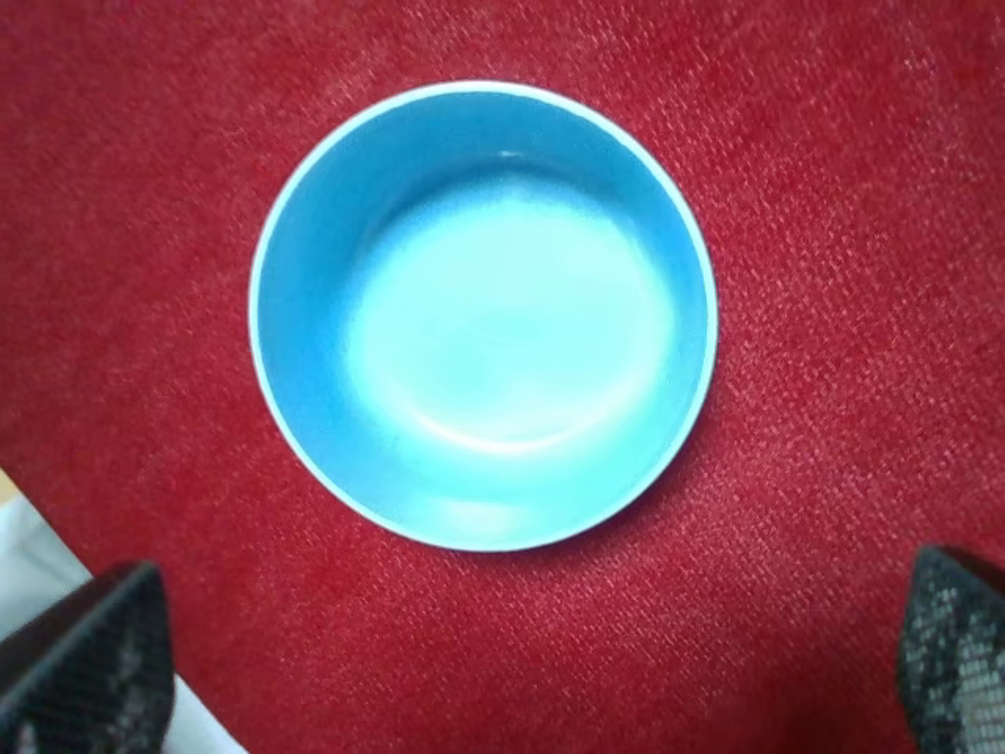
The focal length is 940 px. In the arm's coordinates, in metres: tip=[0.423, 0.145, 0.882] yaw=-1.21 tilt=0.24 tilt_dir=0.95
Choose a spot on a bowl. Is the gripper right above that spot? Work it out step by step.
Bowl: pixel (482, 316)
Where the gripper would land: (587, 383)
Error right in the image ≈ -0.031 m
Error up in the image ≈ 0.019 m
Image right, in the arm's axes = (cos(yaw), sin(yaw)) = (cos(-1.21), sin(-1.21)) = (0.353, -0.936)
Image up, in the arm's axes = (-sin(yaw), cos(yaw)) = (0.936, 0.353)
Move = error right * image right + error up * image up = -0.031 * (0.353, -0.936) + 0.019 * (0.936, 0.353) = (0.007, 0.036) m
Target = tip + move = (0.423, 0.145) + (0.007, 0.036) = (0.430, 0.181) m
Distance to move = sqrt(0.007^2 + 0.036^2) = 0.037 m
Lined up (within 0.02 m)? 0.037 >= 0.02, so no
